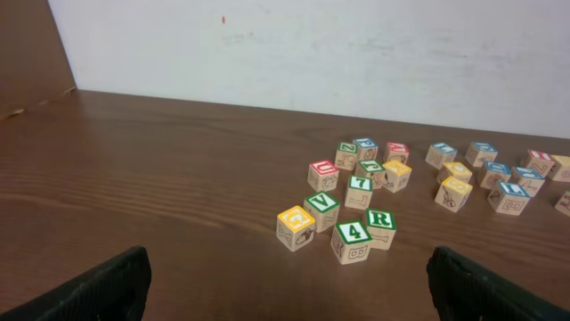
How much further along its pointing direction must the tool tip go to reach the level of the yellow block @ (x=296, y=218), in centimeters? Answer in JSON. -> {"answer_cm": 17.4}
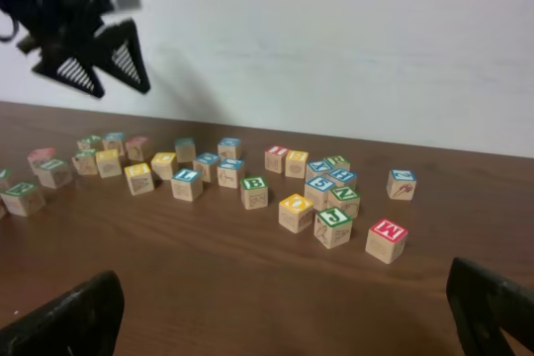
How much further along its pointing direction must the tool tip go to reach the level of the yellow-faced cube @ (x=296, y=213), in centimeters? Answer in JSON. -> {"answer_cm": 24.2}
